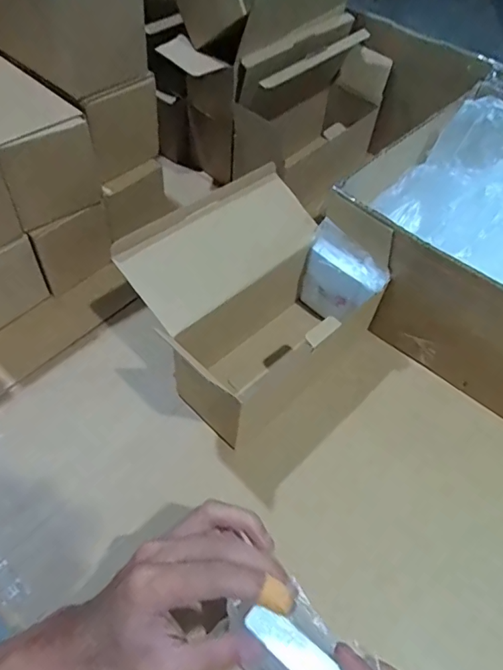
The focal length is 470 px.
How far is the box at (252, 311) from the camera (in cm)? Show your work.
Opposite edges: (127, 235), (278, 415)
True span: about 24.3 cm
Span in the image = sqrt((278 - 127)^2 + (415 - 235)^2) = 235 px
Depth = focal length * true span / span in the image = 470 * 24.3 / 235 = 48.6 cm
